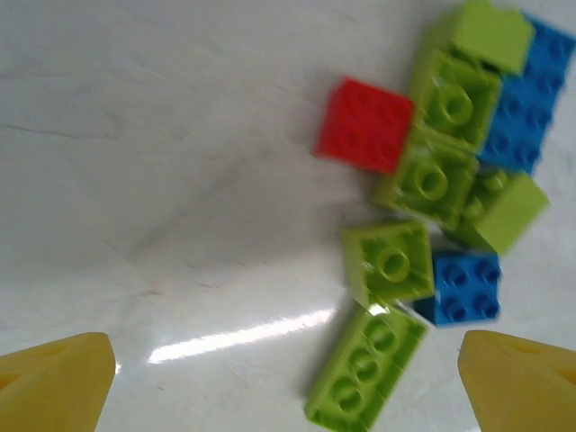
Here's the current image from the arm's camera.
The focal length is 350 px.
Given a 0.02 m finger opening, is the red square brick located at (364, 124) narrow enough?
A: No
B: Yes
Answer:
A: No
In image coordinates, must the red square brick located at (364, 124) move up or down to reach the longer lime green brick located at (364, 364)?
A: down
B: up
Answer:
A: down
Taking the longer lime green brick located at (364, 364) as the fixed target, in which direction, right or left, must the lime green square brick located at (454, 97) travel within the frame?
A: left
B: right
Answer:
A: left
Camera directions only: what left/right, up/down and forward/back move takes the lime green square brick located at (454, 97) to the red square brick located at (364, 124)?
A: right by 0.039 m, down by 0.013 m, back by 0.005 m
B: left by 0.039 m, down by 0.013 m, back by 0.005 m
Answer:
B: left by 0.039 m, down by 0.013 m, back by 0.005 m
